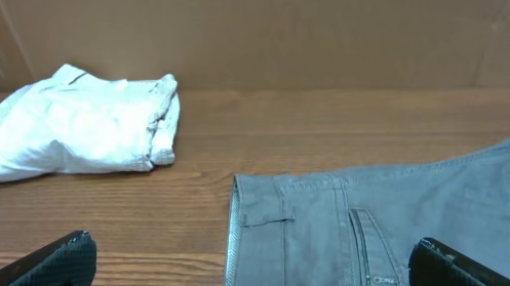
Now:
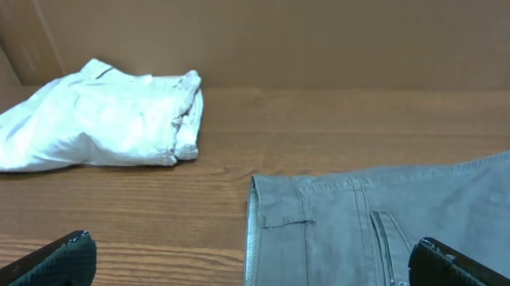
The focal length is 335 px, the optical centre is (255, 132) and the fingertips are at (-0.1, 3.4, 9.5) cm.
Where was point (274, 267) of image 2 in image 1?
[253, 264]
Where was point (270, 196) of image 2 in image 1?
[251, 195]
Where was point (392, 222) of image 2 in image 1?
[369, 220]
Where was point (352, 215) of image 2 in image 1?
[331, 213]
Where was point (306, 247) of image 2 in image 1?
[285, 245]
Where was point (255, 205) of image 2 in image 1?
[236, 204]
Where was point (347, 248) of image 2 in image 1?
[324, 245]
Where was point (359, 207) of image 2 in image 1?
[338, 205]
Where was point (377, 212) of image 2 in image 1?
[355, 210]
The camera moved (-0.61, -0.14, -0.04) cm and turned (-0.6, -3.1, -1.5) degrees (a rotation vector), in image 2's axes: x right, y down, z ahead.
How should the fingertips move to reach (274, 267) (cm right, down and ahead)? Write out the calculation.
Match in image 1: (253, 264)
Lens distortion: small
Without the rotation = (253, 264) rotated by (0.6, 3.1, 1.5) degrees = (268, 260)
Parallax in y = 260 - 267 = -7 px, too small to triangulate
Estimated depth ≈ 27.8 cm
Right of the camera = (x - centre x) * depth / focal length = (274 - 255) * 27.8 / 335 = 1.6 cm
Down from the camera = (y - centre y) * depth / focal length = (267 - 132) * 27.8 / 335 = 11.2 cm
From the fingertips = (right, down, depth) - fingertips = (1.6, 11.2, 27.8) - (-0.1, 3.4, 9.5) = (1.7, 7.8, 18.3) cm
Is that point where the fingertips would close? no
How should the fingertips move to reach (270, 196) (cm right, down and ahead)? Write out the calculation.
Match in image 1: (251, 195)
Lens distortion: small
Without the rotation = (251, 195) rotated by (0.6, 3.1, 1.5) degrees = (268, 192)
Parallax in y = 192 - 196 = -4 px, too small to triangulate
Estimated depth ≈ 33.1 cm
Right of the camera = (x - centre x) * depth / focal length = (270 - 255) * 33.1 / 335 = 1.5 cm
Down from the camera = (y - centre y) * depth / focal length = (196 - 132) * 33.1 / 335 = 6.3 cm
From the fingertips = (right, down, depth) - fingertips = (1.5, 6.3, 33.1) - (-0.1, 3.4, 9.5) = (1.6, 2.9, 23.6) cm
Is that point where the fingertips would close? no
